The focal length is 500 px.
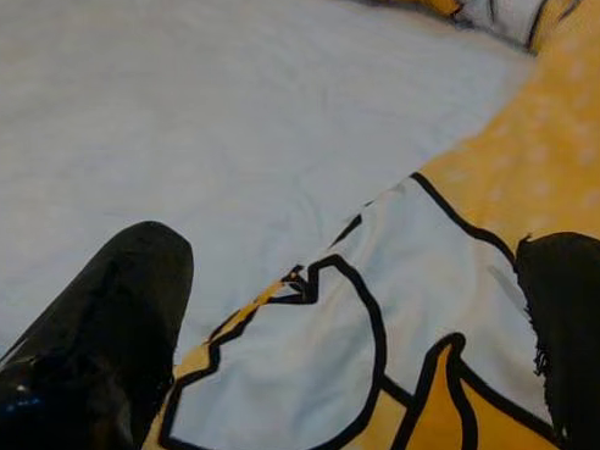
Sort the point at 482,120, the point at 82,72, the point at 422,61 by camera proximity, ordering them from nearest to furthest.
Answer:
1. the point at 482,120
2. the point at 422,61
3. the point at 82,72

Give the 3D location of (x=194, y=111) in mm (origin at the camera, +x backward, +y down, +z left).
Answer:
(-440, -101, 94)

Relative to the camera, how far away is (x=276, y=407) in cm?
22.7

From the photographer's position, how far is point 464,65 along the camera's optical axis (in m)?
0.41

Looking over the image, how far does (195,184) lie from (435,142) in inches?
6.85

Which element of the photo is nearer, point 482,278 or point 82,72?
point 482,278

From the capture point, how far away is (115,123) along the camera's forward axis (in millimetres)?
452

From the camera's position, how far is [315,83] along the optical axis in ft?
1.43

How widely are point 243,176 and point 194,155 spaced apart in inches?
2.21

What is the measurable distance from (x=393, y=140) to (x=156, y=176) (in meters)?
0.18

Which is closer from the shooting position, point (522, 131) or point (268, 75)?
point (522, 131)

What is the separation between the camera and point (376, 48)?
0.46 meters

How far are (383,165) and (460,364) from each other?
0.16 metres

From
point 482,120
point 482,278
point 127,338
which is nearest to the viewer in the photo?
point 127,338

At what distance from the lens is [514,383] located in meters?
0.20

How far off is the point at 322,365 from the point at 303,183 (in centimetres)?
14.2

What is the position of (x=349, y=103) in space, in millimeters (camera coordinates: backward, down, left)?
(-401, -99, -40)

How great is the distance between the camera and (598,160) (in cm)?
23.8

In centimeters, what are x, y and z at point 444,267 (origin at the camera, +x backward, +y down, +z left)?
(-24.1, 2.1, -7.1)

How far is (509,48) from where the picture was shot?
40.8 centimetres

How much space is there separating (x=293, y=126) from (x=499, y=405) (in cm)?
26.0

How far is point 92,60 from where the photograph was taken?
57.4 centimetres

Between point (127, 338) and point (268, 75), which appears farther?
point (268, 75)
